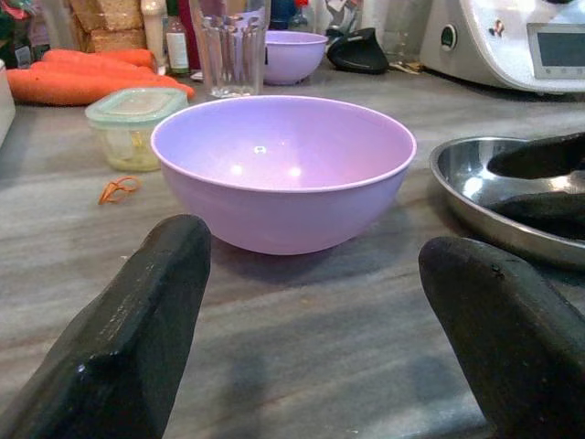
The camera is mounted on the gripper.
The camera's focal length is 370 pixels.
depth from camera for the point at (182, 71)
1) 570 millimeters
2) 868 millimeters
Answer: 1
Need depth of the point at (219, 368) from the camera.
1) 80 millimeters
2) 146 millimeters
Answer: 2
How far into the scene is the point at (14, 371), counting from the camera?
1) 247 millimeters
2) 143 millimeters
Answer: 2
